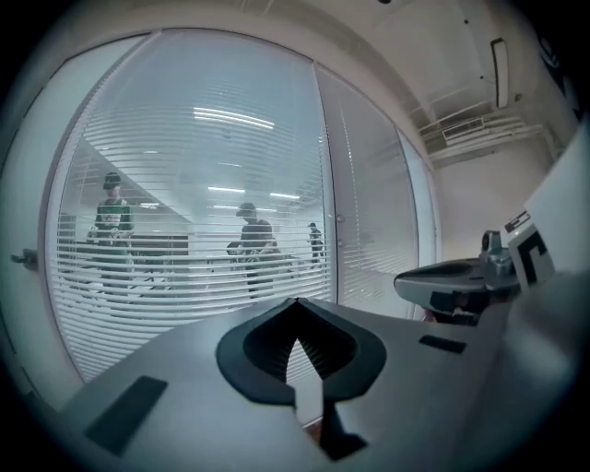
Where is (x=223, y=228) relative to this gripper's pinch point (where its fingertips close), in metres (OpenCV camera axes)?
(-0.196, -0.070, 0.232)

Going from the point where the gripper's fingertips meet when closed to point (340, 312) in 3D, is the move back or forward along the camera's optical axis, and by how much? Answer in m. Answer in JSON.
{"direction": "back", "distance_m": 0.032}

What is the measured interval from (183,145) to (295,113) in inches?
17.57

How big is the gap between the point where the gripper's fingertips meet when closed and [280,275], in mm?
314

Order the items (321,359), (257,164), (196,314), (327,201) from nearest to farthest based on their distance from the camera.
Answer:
(321,359) < (196,314) < (257,164) < (327,201)

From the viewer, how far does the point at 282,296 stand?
1.339 feet

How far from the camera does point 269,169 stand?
0.41 metres

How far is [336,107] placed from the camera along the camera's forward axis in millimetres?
615

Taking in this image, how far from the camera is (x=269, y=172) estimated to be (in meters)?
0.41

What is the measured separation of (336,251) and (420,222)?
124.3cm

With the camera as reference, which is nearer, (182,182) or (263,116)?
(182,182)

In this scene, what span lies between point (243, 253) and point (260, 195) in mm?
175

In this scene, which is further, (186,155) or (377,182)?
(377,182)

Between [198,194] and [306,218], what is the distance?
33.4 centimetres

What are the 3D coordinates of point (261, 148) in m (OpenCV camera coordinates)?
(-0.108, -0.278, 0.401)

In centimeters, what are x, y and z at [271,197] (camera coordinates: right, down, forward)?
(-7.2, -11.4, 41.6)

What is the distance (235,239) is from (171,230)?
0.17 m

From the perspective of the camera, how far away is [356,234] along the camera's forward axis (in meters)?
0.59

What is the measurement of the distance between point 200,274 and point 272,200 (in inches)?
11.38

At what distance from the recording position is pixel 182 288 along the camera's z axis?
281 millimetres

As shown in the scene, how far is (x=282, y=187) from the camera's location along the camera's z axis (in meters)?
0.44

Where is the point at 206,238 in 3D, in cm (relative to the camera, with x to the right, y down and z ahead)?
(-22.4, 0.9, 32.0)

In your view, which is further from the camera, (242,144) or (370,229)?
(370,229)

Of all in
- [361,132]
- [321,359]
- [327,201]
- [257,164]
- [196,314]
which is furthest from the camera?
[361,132]

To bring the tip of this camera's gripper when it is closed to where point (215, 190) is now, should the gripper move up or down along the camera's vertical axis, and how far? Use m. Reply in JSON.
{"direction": "up", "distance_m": 0.172}

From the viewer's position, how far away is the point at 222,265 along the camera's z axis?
1.099ft

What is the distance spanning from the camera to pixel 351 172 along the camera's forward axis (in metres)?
0.61
